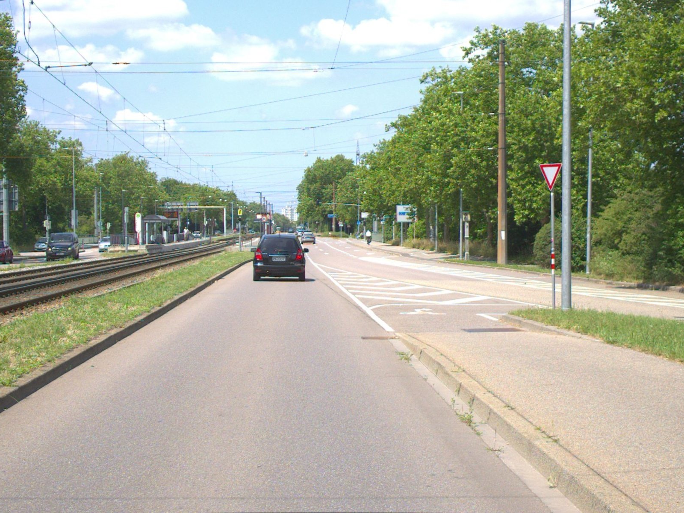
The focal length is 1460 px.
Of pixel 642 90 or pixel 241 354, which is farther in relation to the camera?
pixel 642 90

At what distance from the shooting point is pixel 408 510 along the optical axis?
7989 mm

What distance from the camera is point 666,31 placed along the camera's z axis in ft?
138

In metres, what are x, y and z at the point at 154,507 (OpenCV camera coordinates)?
(-1.03, 1.37, 8.05)

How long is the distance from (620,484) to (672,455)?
3.57 ft

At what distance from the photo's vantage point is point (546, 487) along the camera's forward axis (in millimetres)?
8859

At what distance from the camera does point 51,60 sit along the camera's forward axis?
35.6 metres

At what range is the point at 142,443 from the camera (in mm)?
10517

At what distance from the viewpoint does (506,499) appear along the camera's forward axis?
8.42 meters

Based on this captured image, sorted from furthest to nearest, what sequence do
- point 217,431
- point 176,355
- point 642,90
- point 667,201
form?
point 667,201 → point 642,90 → point 176,355 → point 217,431

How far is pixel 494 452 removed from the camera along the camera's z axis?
10.2 meters

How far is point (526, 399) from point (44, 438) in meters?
4.00

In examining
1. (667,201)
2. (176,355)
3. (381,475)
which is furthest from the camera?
(667,201)

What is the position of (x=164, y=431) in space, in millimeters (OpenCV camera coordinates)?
(-1346, 1321, 11086)

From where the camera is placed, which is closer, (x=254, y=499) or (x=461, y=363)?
(x=254, y=499)

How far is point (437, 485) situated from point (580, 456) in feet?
3.34

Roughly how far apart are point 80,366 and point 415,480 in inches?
302

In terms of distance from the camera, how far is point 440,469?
9485mm

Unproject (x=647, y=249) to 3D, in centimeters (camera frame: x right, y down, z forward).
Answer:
(1086, -26, 5218)

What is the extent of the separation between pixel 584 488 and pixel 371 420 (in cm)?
387

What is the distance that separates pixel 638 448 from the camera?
31.0 feet

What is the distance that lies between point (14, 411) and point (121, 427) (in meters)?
1.42

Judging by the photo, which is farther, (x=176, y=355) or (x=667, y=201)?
(x=667, y=201)
